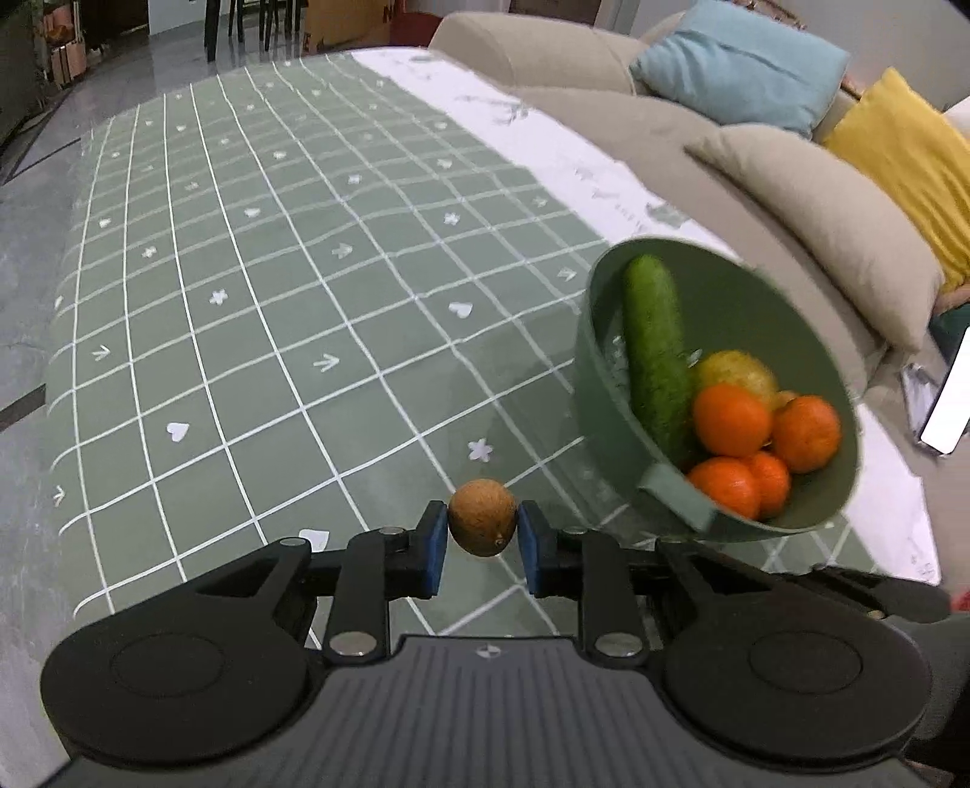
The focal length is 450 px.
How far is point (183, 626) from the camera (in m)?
0.06
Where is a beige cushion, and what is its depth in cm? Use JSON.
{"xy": [824, 223], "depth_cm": 42.8}
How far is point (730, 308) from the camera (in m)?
0.28
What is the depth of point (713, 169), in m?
0.55
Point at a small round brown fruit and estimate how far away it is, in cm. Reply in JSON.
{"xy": [483, 517], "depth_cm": 14.2}
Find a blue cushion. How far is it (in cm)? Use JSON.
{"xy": [742, 66], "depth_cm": 65.3}
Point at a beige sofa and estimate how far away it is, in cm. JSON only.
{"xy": [613, 115], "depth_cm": 60.1}
